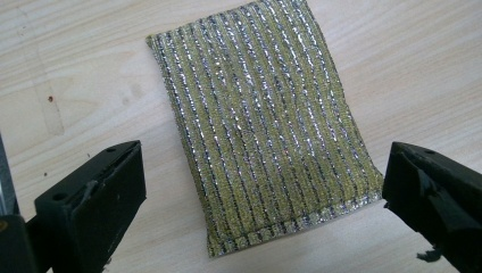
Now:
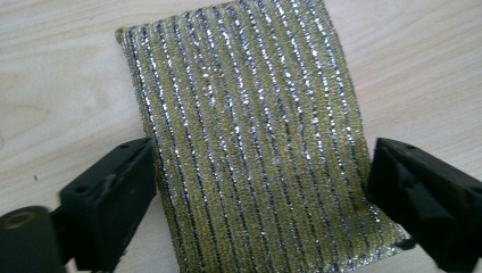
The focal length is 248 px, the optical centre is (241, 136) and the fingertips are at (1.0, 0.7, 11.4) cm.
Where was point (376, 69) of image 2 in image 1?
[356, 53]
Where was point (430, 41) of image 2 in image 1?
[400, 26]
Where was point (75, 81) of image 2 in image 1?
[115, 79]
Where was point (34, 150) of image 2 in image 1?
[86, 134]
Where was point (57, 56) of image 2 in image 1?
[101, 61]
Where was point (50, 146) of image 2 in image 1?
[98, 130]
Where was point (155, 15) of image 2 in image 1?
[175, 24]
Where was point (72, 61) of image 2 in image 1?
[112, 64]
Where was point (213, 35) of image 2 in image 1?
[221, 34]
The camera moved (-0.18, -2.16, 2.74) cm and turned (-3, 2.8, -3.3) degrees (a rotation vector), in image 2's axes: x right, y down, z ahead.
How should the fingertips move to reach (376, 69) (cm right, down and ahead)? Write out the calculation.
In image 1: (356, 53)
Lens distortion: small
Corrected for the turn = (356, 53) rotated by (3, -2.8, 3.3) degrees = (348, 47)
Parallax in x = 348 - 376 = -28 px
Pixels from centre = 348 - 241 = 107 px
Depth = (focal length × move right - pixels from centre × move ahead) / parallax = (248 × (-0.18) - 107 × 2.74) / (-28) = (-44.64 - 293.18) / (-28) = -337.82 / (-28) = 12.1 cm
Right of the camera = (x - centre x) × depth / focal length = (376 - 241) × 12.1 / 248 = 6.6 cm
Down from the camera = (y - centre y) × depth / focal length = (69 - 136) × 12.1 / 248 = -3.3 cm
Offset = (right, down, depth) - fingertips = (6.6, -3.3, 12.1) - (1.0, 0.7, 11.4) = (5.6, -4.0, 0.7) cm
Between the fingers? no
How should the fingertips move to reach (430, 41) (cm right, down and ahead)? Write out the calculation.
In image 1: (400, 26)
Lens distortion: small
Corrected for the turn = (400, 26) rotated by (3, -2.8, 3.3) degrees = (393, 23)
Parallax in x = 393 - 430 = -37 px
Pixels from centre = 393 - 241 = 152 px
Depth = (focal length × move right - pixels from centre × move ahead) / parallax = (248 × (-0.18) - 152 × 2.74) / (-37) = (-44.64 - 416.48) / (-37) = -461.12 / (-37) = 12.5 cm
Right of the camera ≈ 9.7 cm
Down from the camera ≈ -4.9 cm
Offset = (right, down, depth) - fingertips = (9.7, -4.9, 12.5) - (1.0, 0.7, 11.4) = (8.7, -5.6, 1.1) cm
Between the fingers? no
